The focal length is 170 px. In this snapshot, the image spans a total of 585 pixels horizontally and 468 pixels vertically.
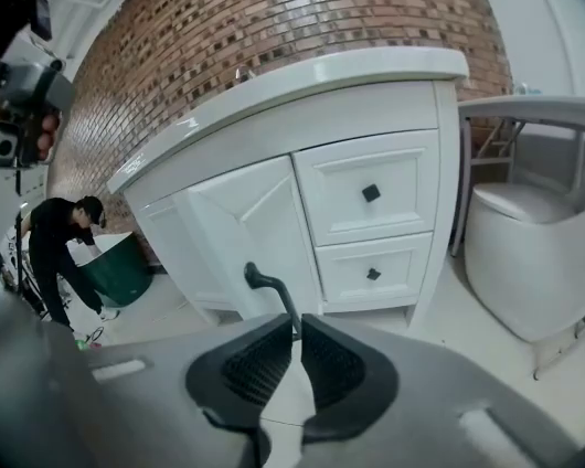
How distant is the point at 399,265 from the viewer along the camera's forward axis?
15.28 inches

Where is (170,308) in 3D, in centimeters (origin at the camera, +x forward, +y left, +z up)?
(96.5, 85.0, -52.0)

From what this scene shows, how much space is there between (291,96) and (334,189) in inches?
7.56

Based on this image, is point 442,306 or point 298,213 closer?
point 298,213

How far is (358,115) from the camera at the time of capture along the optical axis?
0.246 metres

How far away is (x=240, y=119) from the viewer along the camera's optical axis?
284 millimetres

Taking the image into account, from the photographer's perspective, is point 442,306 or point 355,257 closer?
point 355,257

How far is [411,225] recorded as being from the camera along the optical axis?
33.0 cm

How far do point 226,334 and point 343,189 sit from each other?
0.317m

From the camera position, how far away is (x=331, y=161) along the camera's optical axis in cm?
29.9

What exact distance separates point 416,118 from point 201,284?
0.803m

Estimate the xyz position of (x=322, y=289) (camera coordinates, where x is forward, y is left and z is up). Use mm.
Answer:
(479, -90, -167)

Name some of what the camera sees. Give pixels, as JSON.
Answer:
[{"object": "black handle", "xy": [268, 283]}, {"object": "toilet", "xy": [539, 244]}, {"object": "door", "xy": [256, 223]}]

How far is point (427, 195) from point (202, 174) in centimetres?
51.4

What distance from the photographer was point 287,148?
0.990 feet

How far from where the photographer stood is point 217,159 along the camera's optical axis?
1.107 feet

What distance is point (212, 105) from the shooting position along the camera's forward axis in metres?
0.248

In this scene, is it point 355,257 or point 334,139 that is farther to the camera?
point 355,257
